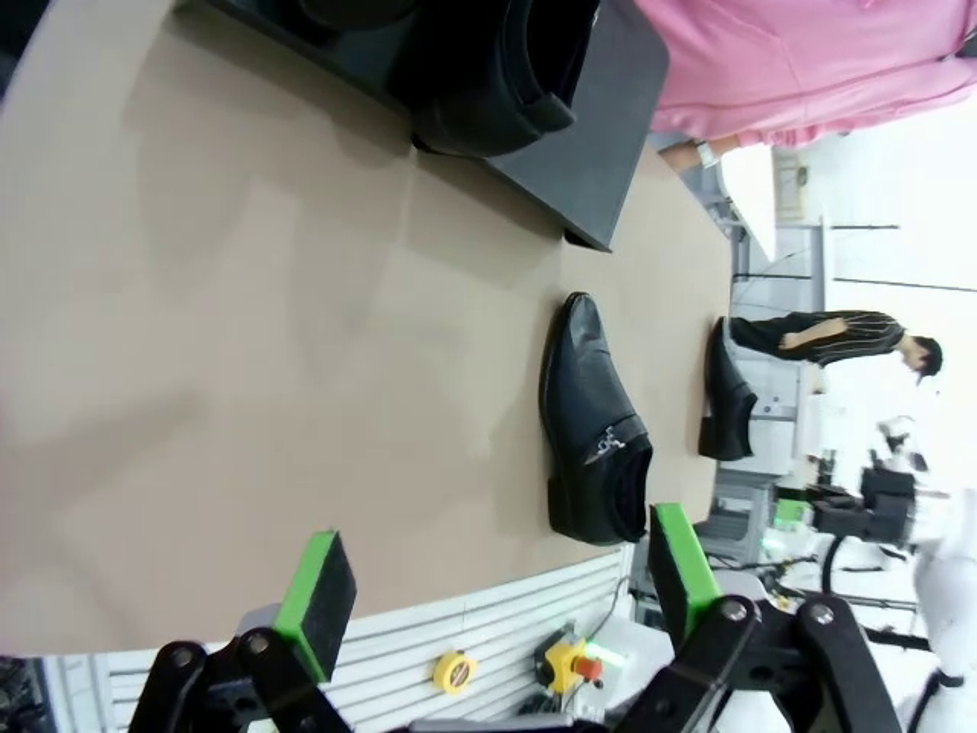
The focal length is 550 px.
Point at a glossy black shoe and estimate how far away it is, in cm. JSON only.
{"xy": [596, 431], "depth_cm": 54.7}
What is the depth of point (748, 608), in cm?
9.1
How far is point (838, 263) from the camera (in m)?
3.25
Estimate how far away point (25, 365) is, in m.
0.22
